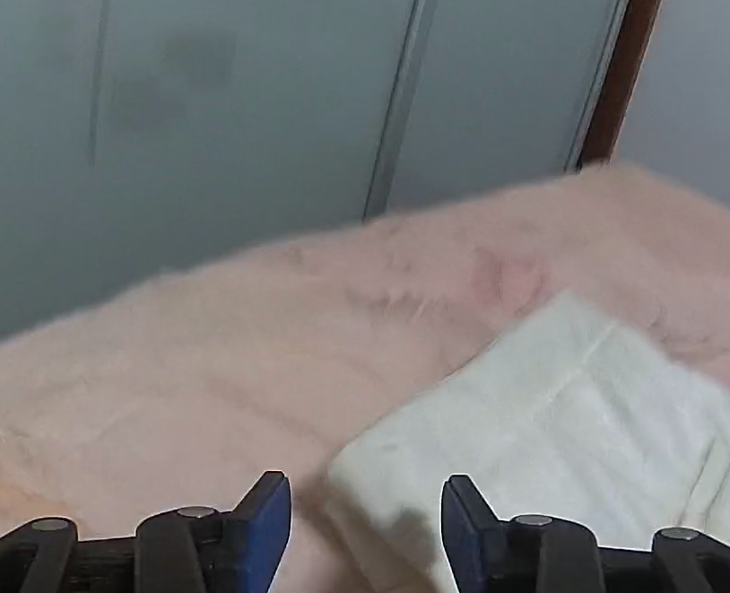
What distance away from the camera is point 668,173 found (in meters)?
1.55

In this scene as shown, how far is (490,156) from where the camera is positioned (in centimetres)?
126.6

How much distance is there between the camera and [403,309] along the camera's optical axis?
0.34 meters

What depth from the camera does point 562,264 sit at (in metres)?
0.44

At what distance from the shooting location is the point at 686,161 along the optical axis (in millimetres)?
1504

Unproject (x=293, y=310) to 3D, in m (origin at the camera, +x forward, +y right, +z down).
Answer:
(0.318, -0.034, 0.007)

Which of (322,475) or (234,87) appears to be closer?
(322,475)

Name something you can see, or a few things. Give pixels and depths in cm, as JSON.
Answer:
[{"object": "pink blanket", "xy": [119, 376], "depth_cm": 26.0}]

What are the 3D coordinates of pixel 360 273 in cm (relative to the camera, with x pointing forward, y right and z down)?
(36.4, -0.2, -1.3)

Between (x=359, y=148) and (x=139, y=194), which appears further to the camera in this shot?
(x=359, y=148)

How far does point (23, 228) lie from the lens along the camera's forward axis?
1.920 feet

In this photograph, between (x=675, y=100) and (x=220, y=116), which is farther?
(x=675, y=100)

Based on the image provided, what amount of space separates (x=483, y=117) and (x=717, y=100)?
693 mm

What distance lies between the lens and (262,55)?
0.71 m

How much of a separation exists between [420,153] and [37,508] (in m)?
0.94

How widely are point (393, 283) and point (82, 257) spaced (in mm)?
433

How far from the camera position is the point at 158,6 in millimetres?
581

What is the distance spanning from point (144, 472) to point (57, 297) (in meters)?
0.51
